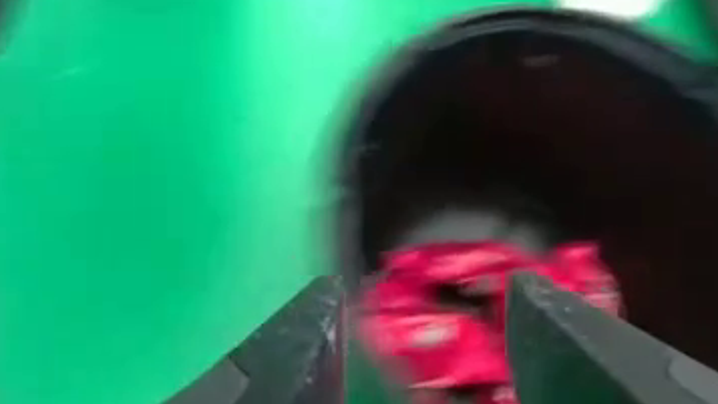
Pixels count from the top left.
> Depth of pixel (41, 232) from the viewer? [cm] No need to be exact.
It's 32 centimeters away.
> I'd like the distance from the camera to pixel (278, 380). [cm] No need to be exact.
The depth is 7 centimeters.
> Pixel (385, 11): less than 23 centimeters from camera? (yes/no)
no
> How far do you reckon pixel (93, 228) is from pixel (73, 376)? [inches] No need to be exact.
~3 inches
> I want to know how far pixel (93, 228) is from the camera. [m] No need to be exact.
It's 0.32 meters away.
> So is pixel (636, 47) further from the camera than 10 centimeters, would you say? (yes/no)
yes
